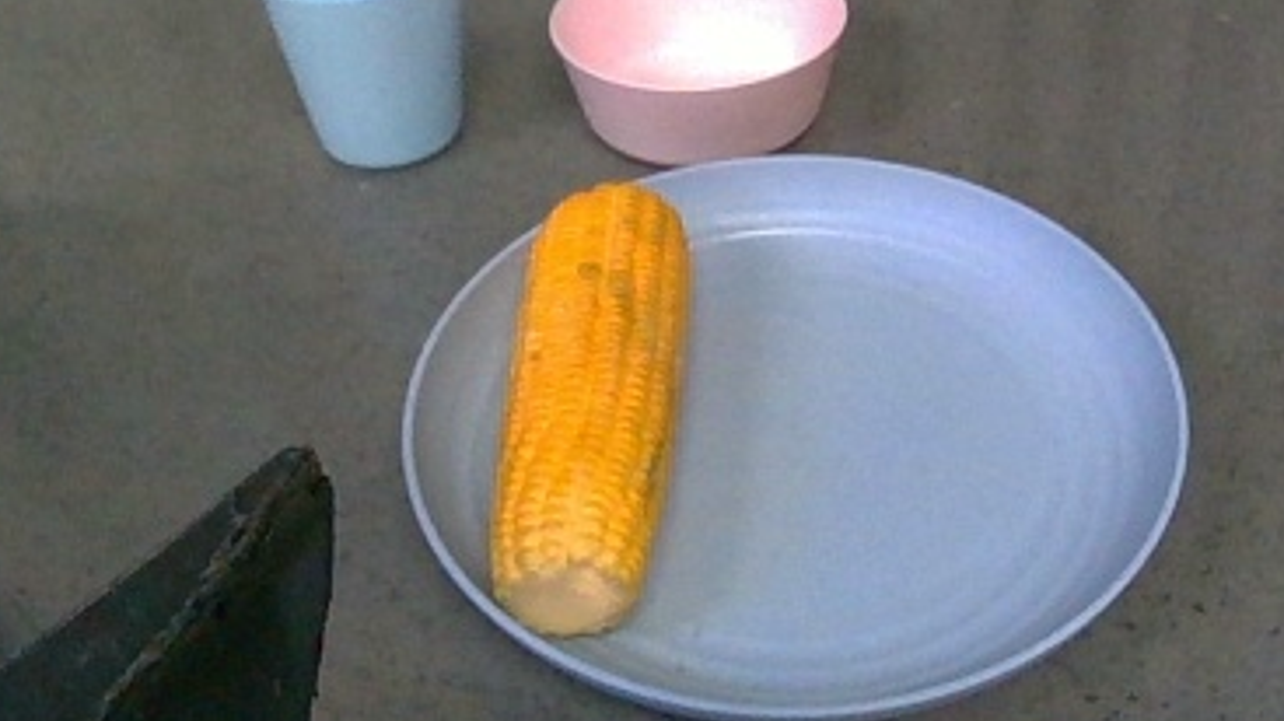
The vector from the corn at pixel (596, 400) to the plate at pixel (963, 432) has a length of twelve centimetres.
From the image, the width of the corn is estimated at five centimetres.
